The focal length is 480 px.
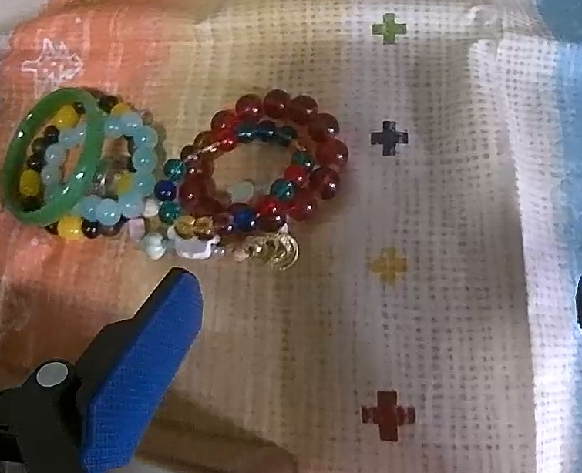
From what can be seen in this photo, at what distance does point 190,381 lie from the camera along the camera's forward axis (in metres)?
0.186

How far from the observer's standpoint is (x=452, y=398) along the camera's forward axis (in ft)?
0.518

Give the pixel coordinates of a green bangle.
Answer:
[23, 152]

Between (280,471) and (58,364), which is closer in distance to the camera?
(58,364)

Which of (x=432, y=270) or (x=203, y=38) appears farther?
(x=203, y=38)

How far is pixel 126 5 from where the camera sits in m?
0.236

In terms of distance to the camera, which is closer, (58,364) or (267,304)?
(58,364)

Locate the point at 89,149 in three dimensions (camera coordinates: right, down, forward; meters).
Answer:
(-0.094, -0.035, 0.202)

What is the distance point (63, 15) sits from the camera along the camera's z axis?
23.7 centimetres

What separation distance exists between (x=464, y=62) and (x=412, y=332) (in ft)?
0.396

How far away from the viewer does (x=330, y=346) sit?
177 mm

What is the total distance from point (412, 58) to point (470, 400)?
150mm

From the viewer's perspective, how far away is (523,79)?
0.189 metres

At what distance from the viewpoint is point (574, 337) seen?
0.162m

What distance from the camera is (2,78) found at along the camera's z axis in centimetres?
23.7

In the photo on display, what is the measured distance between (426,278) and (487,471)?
7.8 cm

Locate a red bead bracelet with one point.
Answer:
(276, 163)

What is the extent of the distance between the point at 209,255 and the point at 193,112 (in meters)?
0.070

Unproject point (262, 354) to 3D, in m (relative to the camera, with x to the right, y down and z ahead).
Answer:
(-0.012, 0.047, 0.183)
